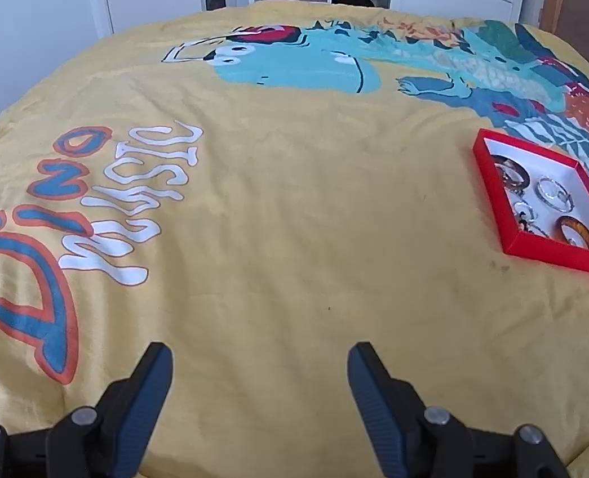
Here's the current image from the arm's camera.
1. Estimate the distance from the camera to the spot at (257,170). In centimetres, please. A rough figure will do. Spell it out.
Forty centimetres
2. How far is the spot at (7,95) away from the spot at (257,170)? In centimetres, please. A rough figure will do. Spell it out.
One hundred sixty-eight centimetres
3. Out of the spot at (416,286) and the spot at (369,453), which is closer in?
The spot at (369,453)
